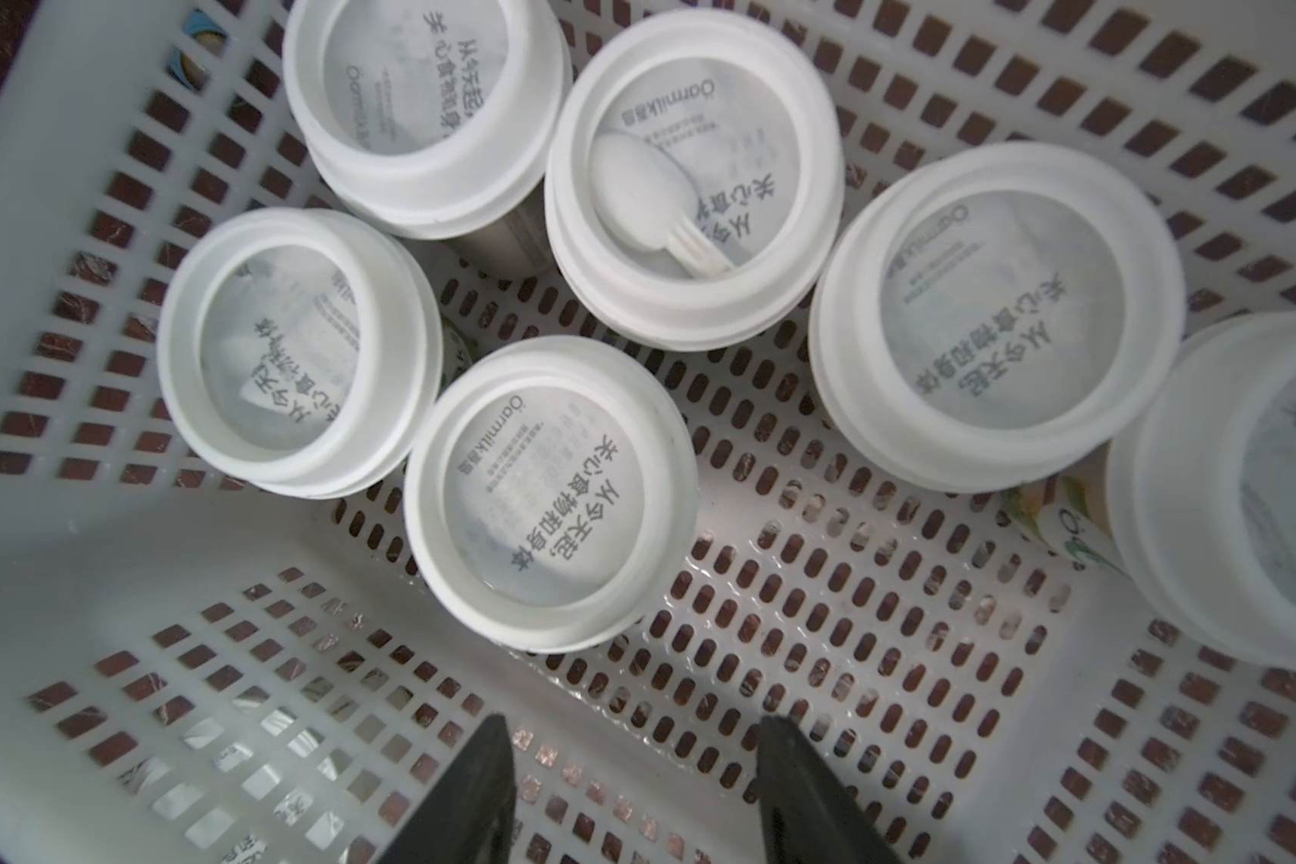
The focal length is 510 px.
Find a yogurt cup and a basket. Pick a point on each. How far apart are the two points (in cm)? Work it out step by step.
Yogurt cup: at (549, 475), depth ≈ 12.8 cm
Basket: at (204, 688), depth ≈ 14.8 cm
Gap in the image plane ≈ 11.8 cm
Depth gap = 14.8 - 12.8 = 2.0 cm
Straight-line distance = √(gap in the image plane² + depth gap²) = √(11.8² + 2.0²) = 12.0 cm
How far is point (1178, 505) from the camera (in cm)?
10.6
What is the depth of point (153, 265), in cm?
13.7
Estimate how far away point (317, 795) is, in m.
0.139
